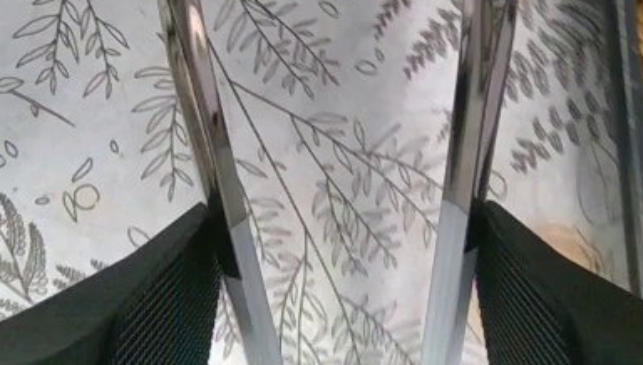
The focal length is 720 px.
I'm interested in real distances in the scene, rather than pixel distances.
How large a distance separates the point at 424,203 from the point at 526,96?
38mm

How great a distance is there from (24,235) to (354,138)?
81 millimetres

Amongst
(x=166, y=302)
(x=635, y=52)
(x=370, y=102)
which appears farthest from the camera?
(x=370, y=102)

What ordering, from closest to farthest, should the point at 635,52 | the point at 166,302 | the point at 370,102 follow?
the point at 166,302 → the point at 635,52 → the point at 370,102

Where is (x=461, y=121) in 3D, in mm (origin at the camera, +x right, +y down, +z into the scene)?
(34, -15, 173)

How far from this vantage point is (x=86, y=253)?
17.7 centimetres

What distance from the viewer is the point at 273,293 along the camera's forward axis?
186 mm

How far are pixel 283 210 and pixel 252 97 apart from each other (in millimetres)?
29

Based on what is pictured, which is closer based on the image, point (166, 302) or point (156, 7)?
point (166, 302)

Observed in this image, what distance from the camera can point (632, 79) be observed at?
15.6 cm

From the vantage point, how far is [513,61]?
17.5cm

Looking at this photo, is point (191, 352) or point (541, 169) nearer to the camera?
point (191, 352)

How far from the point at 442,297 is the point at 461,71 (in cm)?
5.5

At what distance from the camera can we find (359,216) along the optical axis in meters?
0.183

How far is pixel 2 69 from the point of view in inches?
6.34

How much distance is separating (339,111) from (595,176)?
0.236 ft

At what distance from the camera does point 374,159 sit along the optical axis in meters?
0.179

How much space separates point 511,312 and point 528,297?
0.011 meters

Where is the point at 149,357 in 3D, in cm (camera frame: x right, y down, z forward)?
(-2.2, 2.2, 9.6)

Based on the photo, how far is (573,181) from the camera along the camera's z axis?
0.188 m

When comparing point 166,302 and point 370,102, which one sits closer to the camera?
point 166,302

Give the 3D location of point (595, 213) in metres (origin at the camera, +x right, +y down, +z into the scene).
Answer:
(0.074, 0.008, 0.191)

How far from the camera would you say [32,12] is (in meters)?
0.158
